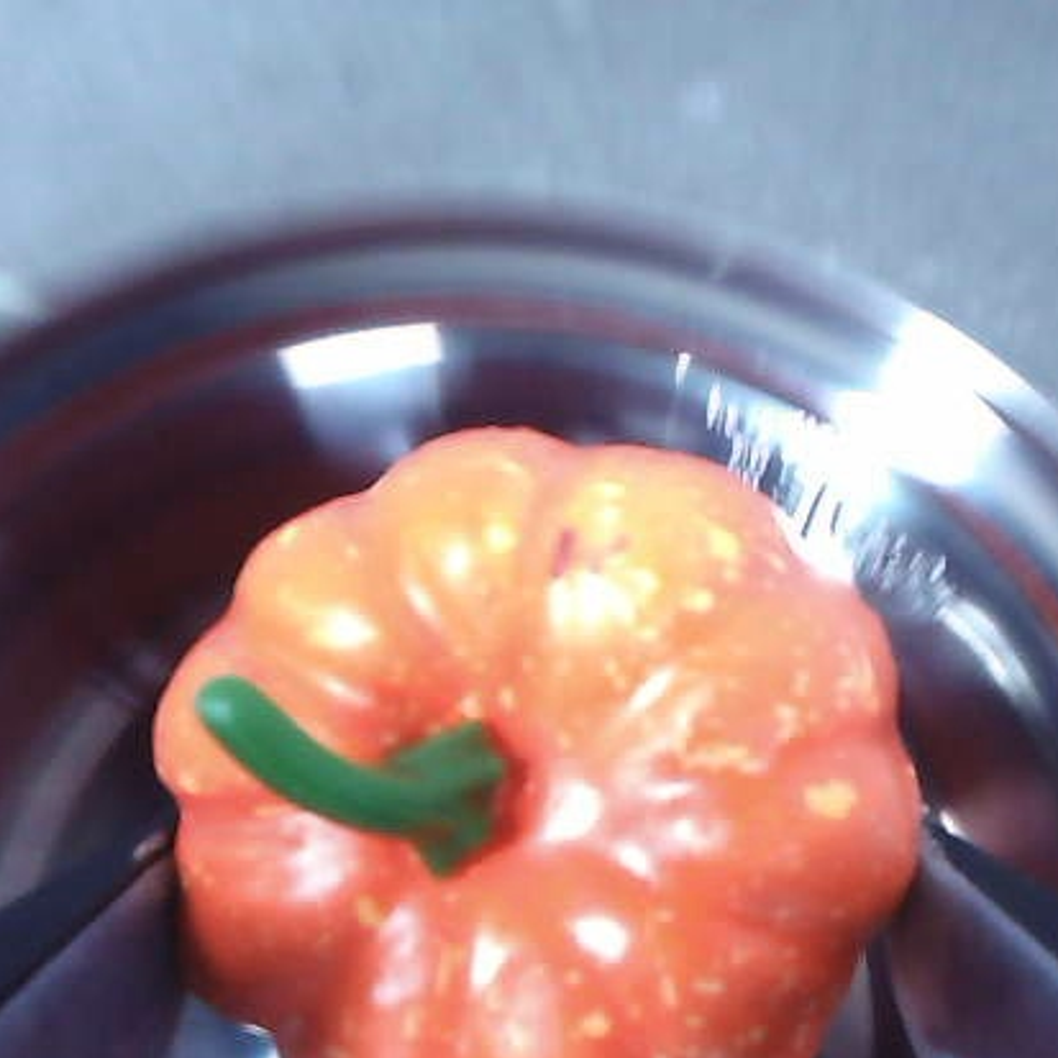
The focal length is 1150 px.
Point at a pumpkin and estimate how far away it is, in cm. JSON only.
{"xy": [549, 795], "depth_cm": 10.1}
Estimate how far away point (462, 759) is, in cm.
9.8
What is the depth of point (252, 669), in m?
0.105
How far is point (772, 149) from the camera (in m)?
0.394
